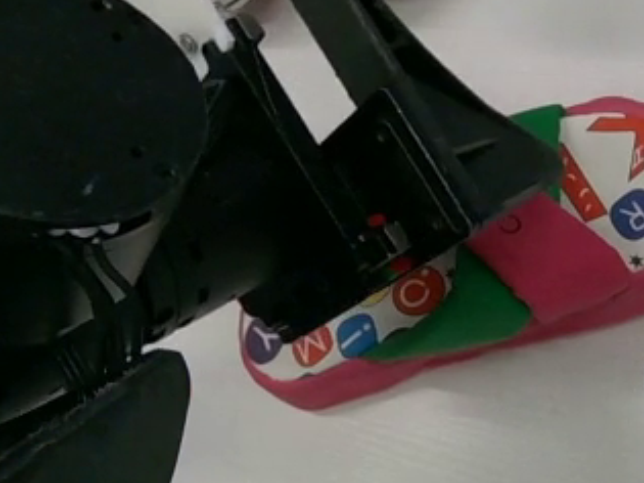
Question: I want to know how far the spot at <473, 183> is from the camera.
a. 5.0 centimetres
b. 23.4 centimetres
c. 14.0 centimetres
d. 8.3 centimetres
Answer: b

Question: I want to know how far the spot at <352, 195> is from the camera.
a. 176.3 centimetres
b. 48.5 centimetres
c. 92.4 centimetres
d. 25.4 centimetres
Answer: d

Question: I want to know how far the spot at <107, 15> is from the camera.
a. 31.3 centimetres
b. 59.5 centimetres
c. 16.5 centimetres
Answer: c

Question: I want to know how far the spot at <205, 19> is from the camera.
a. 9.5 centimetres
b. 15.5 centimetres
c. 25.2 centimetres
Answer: c

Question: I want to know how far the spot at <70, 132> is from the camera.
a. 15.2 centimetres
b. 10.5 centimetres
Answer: a

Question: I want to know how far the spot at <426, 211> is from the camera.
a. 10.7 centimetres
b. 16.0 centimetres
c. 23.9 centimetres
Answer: c

